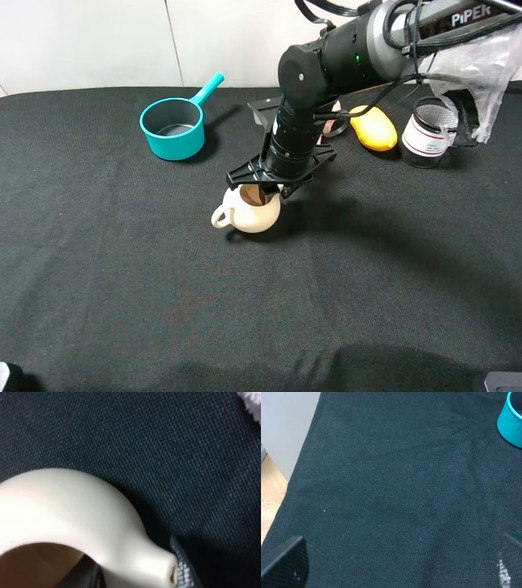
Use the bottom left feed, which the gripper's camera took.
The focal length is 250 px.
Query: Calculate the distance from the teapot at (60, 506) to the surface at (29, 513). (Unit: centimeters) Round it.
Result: 1 cm
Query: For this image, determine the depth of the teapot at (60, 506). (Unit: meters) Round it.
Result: 0.09 m
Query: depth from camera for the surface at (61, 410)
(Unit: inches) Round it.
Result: 5 in
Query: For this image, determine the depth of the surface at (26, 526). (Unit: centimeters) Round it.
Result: 9 cm
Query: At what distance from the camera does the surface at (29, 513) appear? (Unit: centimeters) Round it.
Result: 9 cm
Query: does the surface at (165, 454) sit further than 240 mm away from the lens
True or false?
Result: false
